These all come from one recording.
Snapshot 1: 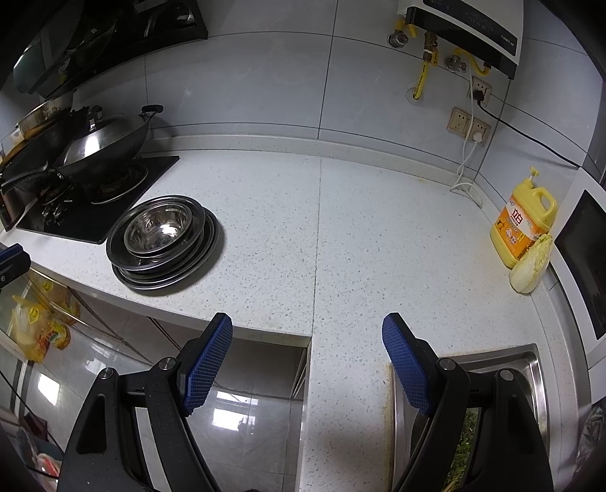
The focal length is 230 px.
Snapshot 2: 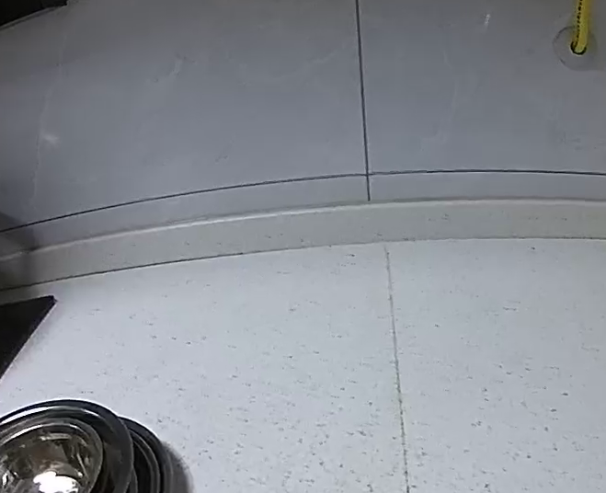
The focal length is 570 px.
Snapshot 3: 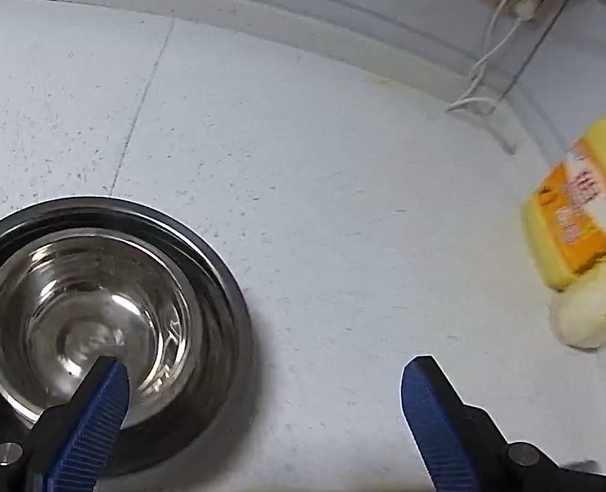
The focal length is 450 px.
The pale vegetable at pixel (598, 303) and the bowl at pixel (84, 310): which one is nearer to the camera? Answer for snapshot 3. the bowl
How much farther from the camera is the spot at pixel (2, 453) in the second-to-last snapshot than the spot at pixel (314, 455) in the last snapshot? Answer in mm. 117 mm
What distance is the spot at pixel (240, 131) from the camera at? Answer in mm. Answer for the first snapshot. approximately 624 mm
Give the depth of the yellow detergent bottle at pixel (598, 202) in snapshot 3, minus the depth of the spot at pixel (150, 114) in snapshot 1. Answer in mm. -74 mm
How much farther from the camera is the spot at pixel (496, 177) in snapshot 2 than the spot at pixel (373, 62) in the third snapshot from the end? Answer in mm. 242 mm
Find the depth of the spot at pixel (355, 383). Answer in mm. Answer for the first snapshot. approximately 242 mm
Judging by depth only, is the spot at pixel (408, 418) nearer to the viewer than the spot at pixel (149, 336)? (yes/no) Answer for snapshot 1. yes
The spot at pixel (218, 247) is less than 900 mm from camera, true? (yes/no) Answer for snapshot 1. yes
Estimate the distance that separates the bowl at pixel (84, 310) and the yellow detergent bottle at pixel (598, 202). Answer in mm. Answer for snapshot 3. approximately 501 mm
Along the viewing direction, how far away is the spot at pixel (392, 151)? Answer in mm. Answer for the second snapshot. approximately 686 mm
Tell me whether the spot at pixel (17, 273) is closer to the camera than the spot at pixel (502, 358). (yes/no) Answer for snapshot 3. yes
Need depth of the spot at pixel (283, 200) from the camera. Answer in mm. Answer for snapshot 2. approximately 724 mm
